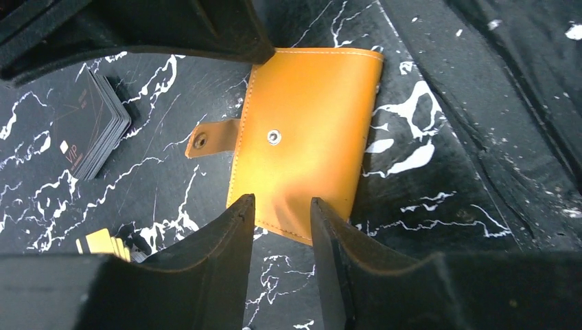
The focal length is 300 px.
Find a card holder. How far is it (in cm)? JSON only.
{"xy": [300, 130], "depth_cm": 16.3}
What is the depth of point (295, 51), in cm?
16.6
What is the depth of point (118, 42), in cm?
11.7
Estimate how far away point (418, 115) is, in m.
0.152
